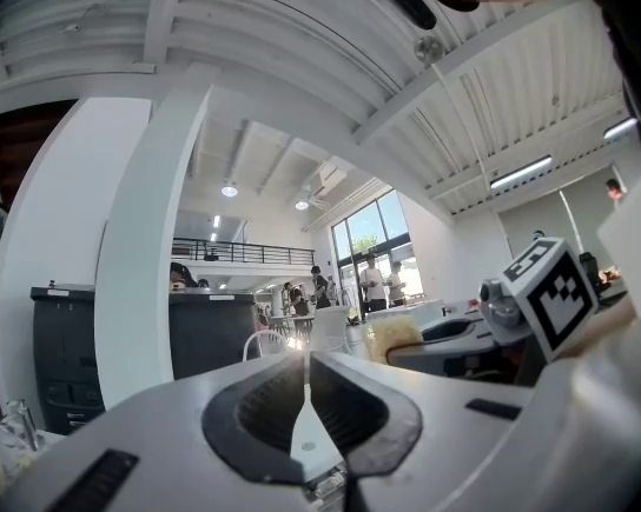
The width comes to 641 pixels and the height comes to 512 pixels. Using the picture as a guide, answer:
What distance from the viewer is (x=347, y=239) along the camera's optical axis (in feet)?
24.43

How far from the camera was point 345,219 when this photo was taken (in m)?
7.60

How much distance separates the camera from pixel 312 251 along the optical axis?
8.58 meters

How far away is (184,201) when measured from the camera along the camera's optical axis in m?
5.32

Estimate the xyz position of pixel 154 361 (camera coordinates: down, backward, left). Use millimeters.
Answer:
(313, -338, 479)

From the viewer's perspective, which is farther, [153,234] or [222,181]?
[222,181]

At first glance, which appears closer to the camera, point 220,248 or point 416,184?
point 416,184

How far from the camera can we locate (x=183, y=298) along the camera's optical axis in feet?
2.10

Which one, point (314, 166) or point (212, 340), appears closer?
point (212, 340)

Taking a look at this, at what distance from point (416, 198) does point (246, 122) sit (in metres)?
4.85

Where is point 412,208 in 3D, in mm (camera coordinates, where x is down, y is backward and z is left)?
(-1450, -5090, -2855)

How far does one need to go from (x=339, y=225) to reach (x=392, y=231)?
8.487 ft

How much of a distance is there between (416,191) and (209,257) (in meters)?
6.83

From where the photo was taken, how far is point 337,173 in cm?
635.2

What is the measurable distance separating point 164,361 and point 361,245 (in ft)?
22.54

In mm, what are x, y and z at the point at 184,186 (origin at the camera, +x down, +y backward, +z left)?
(-2652, -5225, 4997)

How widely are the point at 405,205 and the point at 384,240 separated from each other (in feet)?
4.60

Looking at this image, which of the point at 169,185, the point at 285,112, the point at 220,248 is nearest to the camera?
the point at 169,185

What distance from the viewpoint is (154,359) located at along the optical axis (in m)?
0.34

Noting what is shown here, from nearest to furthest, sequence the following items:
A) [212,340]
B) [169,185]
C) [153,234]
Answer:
[153,234] < [169,185] < [212,340]

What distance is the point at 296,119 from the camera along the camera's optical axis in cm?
133.5

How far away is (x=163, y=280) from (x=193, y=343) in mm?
352

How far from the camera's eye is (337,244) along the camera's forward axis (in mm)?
7863
